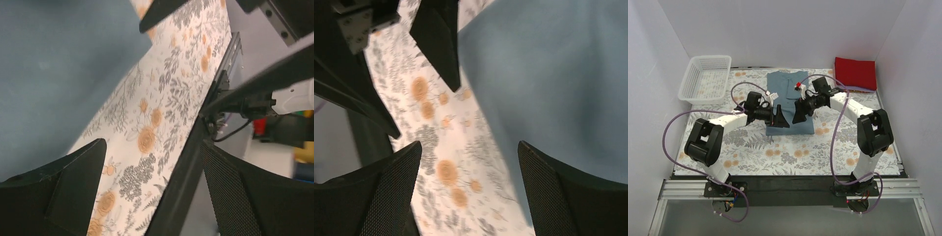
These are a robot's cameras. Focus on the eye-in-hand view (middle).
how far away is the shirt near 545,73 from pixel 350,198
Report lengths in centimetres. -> 21.0
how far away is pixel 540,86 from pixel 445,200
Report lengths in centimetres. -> 22.4
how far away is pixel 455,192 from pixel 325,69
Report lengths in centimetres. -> 24.4
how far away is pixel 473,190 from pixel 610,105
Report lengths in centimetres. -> 19.7
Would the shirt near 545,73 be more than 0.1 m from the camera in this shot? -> Yes.
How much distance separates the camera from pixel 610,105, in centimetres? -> 18.5
